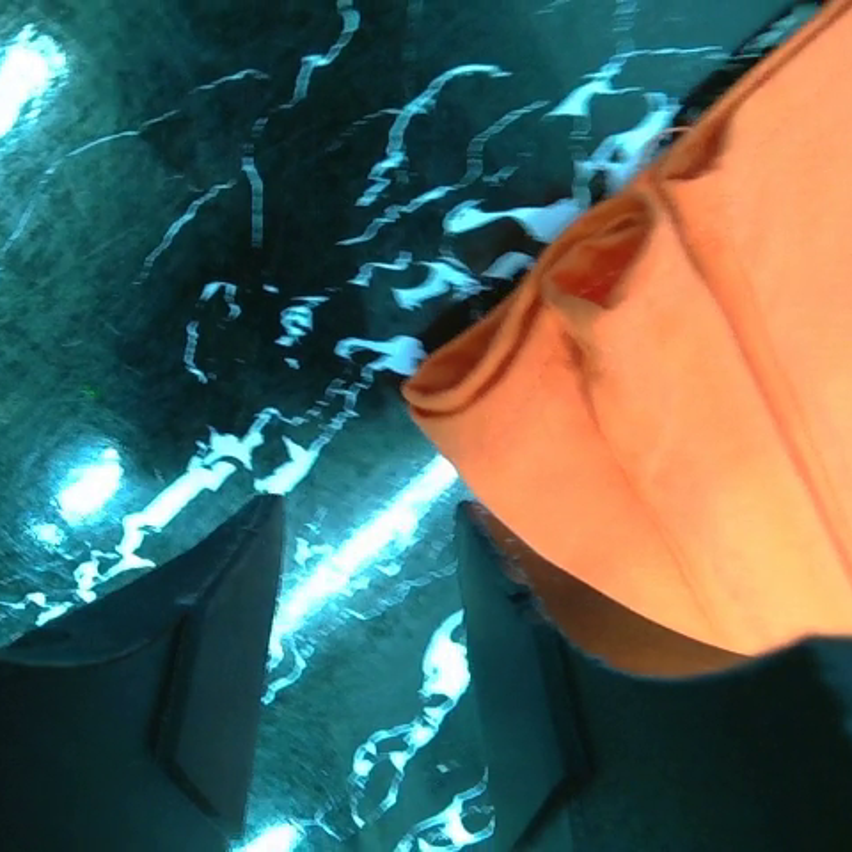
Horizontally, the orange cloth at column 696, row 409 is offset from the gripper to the right.
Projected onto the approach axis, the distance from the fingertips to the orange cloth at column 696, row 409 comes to 3.6 centimetres.
